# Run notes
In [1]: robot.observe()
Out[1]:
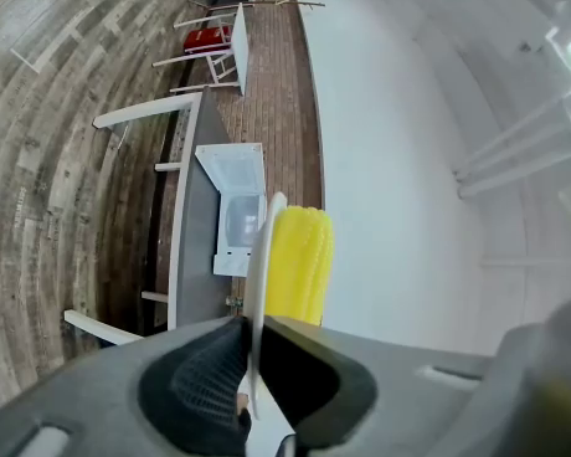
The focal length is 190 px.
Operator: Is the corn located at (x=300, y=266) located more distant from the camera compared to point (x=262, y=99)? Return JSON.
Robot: {"answer": false}
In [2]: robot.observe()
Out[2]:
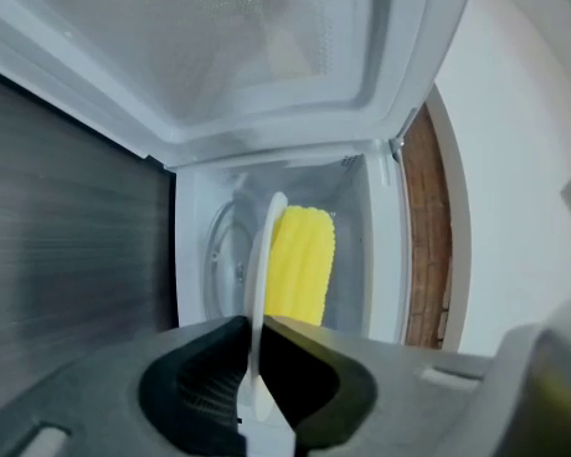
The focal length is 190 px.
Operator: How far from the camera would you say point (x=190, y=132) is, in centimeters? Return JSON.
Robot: {"answer_cm": 13.6}
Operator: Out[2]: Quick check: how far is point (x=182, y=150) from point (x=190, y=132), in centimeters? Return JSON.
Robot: {"answer_cm": 2.8}
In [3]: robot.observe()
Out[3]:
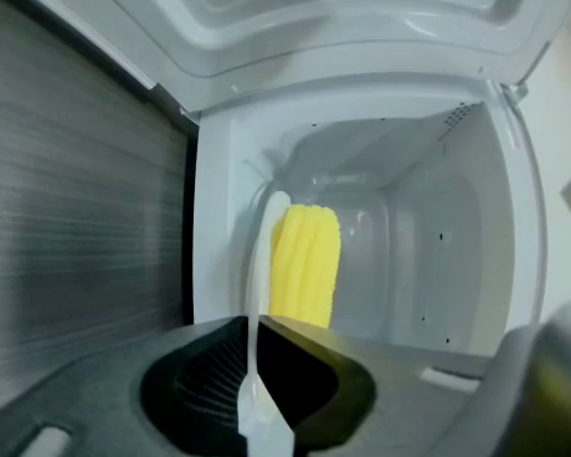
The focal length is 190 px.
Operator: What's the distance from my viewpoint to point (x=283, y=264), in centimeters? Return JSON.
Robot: {"answer_cm": 13.3}
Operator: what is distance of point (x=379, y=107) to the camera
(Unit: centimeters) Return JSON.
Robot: {"answer_cm": 11.5}
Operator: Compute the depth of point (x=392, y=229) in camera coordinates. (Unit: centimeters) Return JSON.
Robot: {"answer_cm": 31.2}
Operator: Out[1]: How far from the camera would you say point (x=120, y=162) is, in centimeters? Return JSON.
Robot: {"answer_cm": 93.6}
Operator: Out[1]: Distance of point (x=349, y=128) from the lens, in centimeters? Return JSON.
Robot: {"answer_cm": 144.8}
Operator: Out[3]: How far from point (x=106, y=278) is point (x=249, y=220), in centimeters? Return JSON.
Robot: {"answer_cm": 10.4}
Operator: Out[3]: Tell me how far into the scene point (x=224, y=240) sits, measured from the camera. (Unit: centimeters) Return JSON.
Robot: {"answer_cm": 11.5}
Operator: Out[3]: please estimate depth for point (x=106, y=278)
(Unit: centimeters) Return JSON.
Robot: {"answer_cm": 6.8}
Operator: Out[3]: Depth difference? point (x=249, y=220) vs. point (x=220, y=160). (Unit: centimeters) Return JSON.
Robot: {"answer_cm": 2.5}
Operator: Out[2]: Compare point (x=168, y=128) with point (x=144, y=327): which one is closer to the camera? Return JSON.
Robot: {"answer": "point (x=168, y=128)"}
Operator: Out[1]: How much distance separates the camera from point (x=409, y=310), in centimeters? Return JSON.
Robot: {"answer_cm": 129.3}
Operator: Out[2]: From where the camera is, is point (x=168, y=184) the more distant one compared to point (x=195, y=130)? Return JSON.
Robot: {"answer": true}
